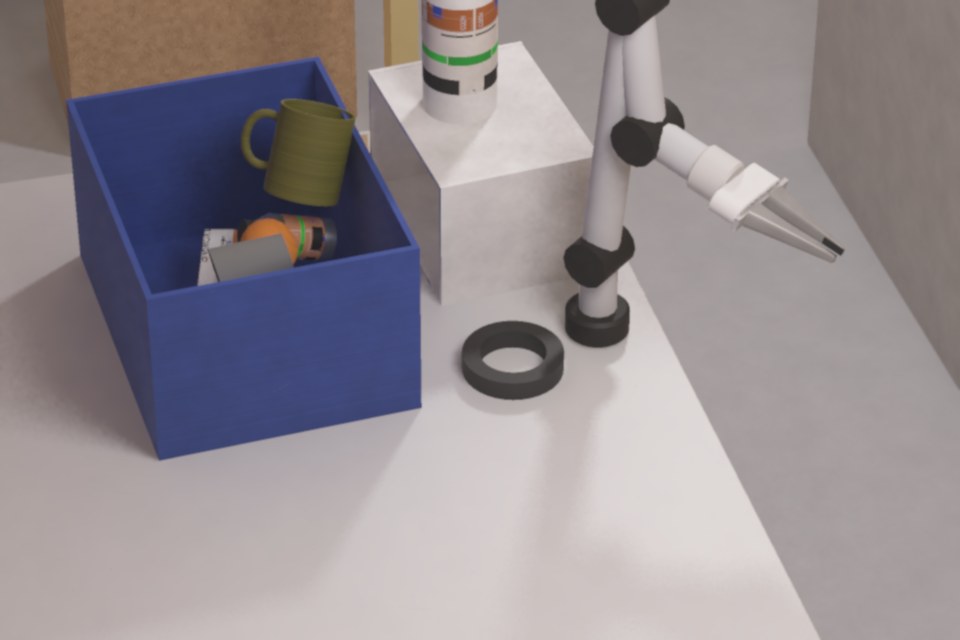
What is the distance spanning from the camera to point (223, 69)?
5.232 metres

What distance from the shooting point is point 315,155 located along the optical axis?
356.3 centimetres

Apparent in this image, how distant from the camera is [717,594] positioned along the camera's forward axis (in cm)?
330.3

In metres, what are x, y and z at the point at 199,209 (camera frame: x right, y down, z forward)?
(-0.333, -0.131, 3.782)

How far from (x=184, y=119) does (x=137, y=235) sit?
16.5cm

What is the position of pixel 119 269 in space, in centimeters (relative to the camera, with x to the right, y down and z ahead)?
(-39.5, -5.5, 348.8)

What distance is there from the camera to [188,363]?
3.407m

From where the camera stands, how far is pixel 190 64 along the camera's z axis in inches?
205.13

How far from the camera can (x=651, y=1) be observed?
3.349m

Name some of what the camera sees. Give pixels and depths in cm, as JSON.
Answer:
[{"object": "cup", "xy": [250, 257], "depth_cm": 347.3}, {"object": "mug", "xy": [304, 151], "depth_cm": 356.1}]

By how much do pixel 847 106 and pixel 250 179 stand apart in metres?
1.561

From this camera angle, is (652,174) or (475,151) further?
(652,174)

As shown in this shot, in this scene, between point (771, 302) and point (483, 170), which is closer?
point (483, 170)

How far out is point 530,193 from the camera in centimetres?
364.6

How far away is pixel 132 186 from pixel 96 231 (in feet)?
0.467

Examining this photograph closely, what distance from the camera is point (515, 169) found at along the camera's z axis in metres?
3.626

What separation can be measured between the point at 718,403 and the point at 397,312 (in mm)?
1376

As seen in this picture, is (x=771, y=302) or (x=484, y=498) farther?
(x=771, y=302)
